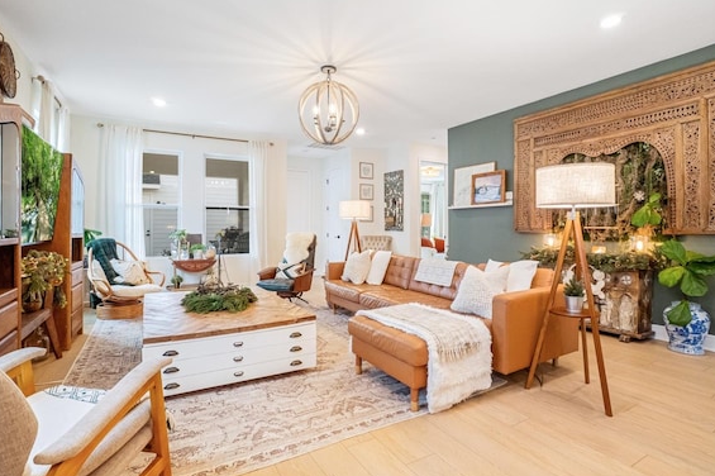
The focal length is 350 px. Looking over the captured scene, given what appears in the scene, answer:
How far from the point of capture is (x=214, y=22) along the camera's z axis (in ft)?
8.95

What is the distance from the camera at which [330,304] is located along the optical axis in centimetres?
466

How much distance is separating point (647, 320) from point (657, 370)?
0.91 m

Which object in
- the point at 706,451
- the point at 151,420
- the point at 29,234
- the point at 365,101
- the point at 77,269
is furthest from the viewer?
the point at 365,101

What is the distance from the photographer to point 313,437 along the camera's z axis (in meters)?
1.95

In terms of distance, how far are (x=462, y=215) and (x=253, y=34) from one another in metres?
4.09

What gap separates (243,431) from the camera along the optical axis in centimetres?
199

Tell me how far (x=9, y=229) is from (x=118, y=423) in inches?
63.5

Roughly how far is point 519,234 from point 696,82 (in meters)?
2.31

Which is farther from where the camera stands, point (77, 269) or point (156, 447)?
point (77, 269)

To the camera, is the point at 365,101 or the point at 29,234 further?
the point at 365,101

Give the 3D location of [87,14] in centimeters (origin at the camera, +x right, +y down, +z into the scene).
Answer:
(-208, -172, 261)

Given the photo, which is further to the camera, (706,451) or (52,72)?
(52,72)

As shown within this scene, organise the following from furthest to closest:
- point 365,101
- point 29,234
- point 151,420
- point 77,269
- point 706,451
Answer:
point 365,101 → point 77,269 → point 29,234 → point 706,451 → point 151,420

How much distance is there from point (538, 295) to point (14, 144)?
140 inches

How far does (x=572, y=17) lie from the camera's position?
2.71 meters

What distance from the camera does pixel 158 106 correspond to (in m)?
4.77

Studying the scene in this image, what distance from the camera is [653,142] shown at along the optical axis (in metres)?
3.58

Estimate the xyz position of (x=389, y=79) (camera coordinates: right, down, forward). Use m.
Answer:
(0.34, -1.76, 3.86)

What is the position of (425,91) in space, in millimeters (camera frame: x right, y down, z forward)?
(817, -1766, 4233)

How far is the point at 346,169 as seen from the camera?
746 centimetres

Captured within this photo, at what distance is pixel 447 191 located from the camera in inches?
242

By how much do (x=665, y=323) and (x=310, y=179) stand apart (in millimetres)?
6631
